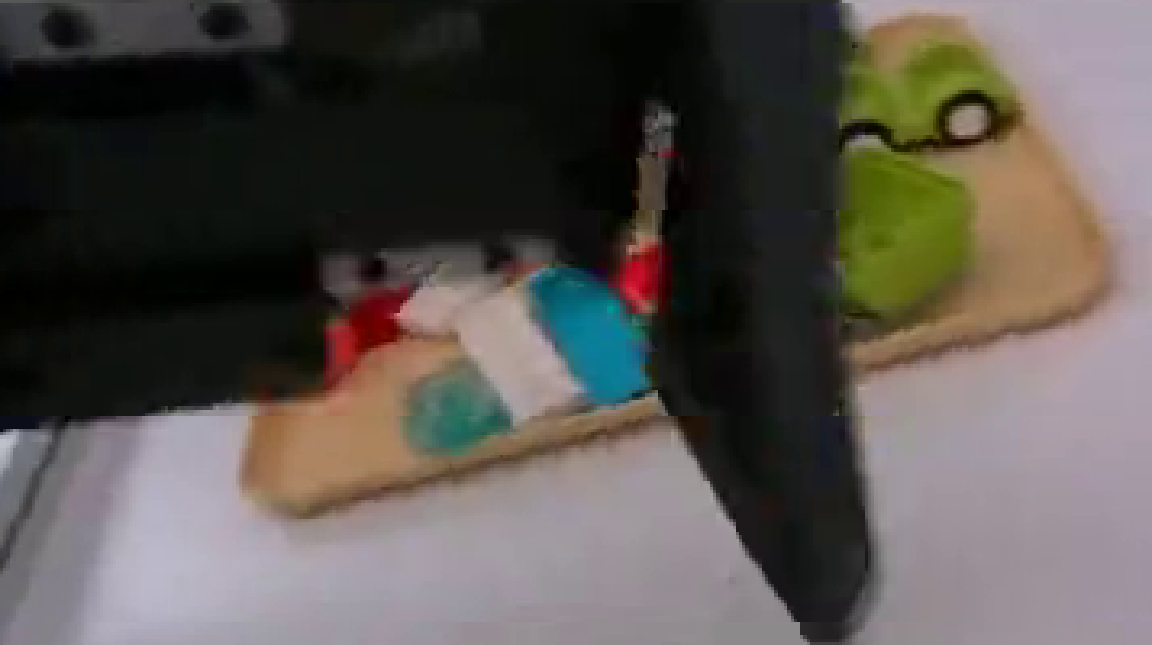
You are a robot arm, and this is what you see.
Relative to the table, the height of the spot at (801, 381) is 24.4 centimetres.
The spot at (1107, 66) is 0.0 centimetres above the table.
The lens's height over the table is 33.5 centimetres.
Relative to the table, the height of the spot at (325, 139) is 26.9 centimetres.
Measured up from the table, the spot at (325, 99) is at 27.4 centimetres.
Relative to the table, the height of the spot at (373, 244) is 25.1 centimetres.
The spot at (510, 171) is 25.4 centimetres above the table.
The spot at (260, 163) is 26.9 centimetres above the table.
